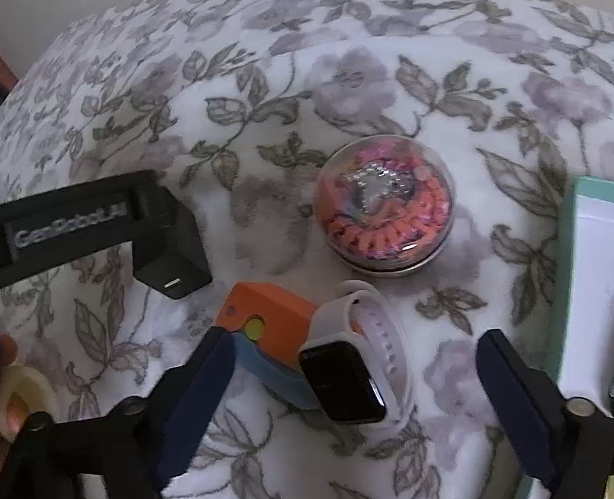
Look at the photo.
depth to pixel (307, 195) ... 8.4 inches
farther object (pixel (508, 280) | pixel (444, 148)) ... pixel (444, 148)
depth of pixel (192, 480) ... 6.6 inches
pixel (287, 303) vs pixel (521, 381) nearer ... pixel (521, 381)
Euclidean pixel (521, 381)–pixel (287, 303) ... 4.5 inches
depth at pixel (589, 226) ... 6.2 inches
